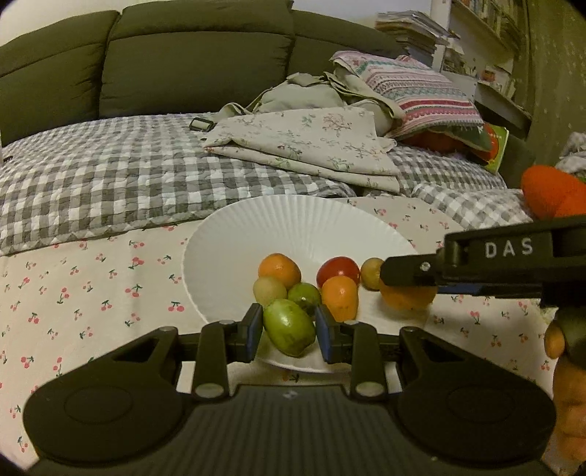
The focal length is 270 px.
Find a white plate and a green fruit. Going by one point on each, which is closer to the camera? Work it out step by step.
White plate: at (312, 230), depth ≈ 29.2 cm
Green fruit: at (289, 328), depth ≈ 13.9 cm
Comparison: 13.9 < 29.2
Closer to the camera: green fruit
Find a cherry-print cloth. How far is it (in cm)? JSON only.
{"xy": [78, 300], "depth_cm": 19.4}
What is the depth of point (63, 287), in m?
0.200
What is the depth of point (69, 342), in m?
0.160
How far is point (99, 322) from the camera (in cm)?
18.3
